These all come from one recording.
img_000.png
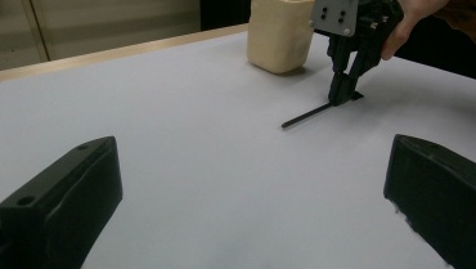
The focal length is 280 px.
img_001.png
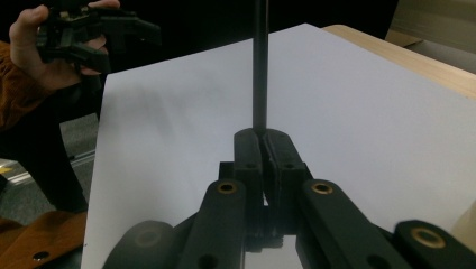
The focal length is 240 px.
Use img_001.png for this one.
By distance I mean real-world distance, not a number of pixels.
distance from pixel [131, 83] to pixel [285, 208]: 19.1 in.
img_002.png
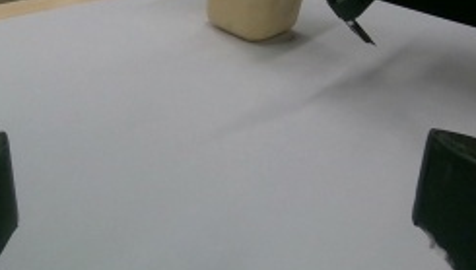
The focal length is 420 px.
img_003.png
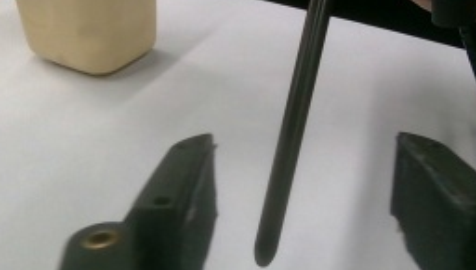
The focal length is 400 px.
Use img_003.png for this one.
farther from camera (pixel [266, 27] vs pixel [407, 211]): Pixel [266, 27].
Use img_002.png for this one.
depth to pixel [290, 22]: 18.1 in.
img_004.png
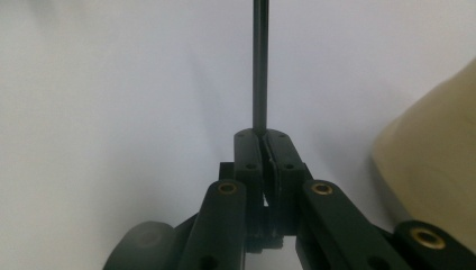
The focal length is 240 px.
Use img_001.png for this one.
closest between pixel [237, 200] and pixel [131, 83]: Pixel [237, 200].
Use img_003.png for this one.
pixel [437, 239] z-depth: 3.1 in.
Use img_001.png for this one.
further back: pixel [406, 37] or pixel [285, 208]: Pixel [406, 37].
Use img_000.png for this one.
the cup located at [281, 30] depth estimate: 15.6 in.
